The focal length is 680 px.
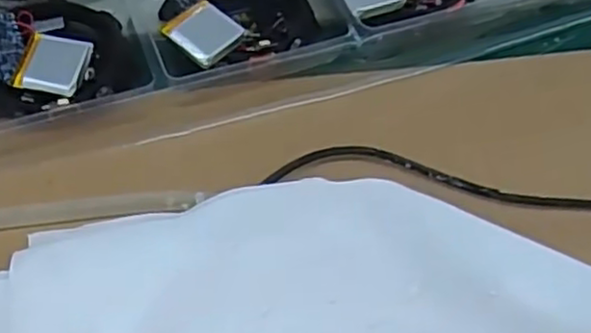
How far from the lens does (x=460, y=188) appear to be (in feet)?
0.75

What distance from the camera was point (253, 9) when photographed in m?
0.26

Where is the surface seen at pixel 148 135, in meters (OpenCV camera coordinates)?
(-0.051, -0.011, 0.231)

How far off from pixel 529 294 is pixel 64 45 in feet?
0.54

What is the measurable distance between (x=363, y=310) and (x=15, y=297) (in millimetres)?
98

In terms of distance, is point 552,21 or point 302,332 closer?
point 302,332

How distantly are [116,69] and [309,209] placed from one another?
8.5 centimetres

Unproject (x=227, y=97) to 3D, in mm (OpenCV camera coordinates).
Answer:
(-24, -25, 243)

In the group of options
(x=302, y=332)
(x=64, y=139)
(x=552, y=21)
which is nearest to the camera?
(x=302, y=332)

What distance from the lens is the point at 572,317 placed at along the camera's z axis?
20.0 cm

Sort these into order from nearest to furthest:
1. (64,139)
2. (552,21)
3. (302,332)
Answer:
(302,332)
(64,139)
(552,21)

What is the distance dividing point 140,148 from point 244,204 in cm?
4.8

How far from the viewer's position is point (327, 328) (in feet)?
0.64

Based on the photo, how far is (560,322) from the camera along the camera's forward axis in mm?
199

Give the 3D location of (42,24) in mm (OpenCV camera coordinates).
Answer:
(-90, -50, 235)

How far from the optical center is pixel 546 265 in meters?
0.21

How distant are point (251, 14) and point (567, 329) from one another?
15.0 cm

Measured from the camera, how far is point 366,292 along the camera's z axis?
200 mm

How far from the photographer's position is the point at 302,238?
0.20 m

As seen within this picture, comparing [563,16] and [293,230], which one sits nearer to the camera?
[293,230]

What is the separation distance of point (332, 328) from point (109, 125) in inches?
3.95

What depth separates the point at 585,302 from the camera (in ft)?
0.66

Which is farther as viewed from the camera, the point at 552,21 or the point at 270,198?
the point at 552,21
